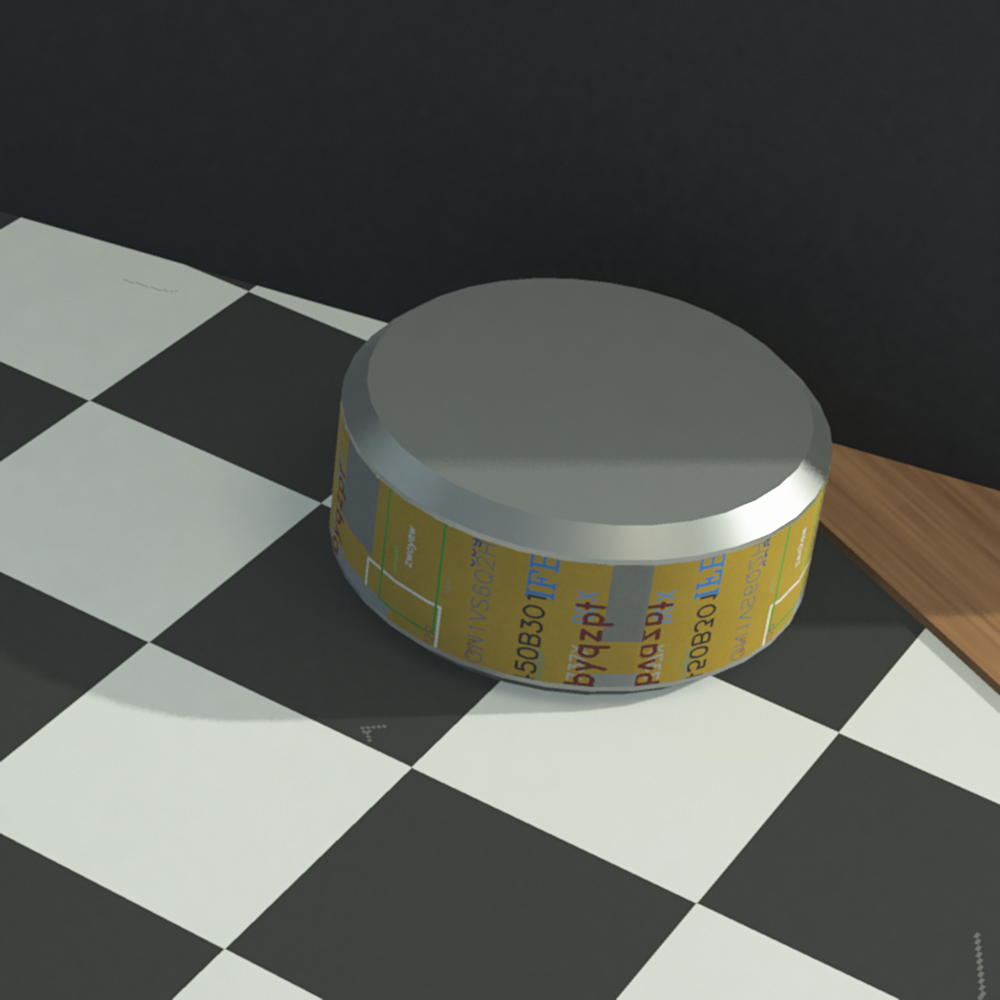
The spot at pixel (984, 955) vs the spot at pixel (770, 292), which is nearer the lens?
the spot at pixel (984, 955)
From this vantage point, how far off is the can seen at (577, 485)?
approximately 47.2cm
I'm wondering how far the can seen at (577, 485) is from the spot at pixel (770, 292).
approximately 8.6cm
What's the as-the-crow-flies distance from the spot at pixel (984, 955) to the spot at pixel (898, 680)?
approximately 6.7cm
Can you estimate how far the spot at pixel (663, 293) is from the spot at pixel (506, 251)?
approximately 3.2cm
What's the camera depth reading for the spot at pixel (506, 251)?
approximately 55.6cm
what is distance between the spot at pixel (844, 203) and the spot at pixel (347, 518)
approximately 11.1cm
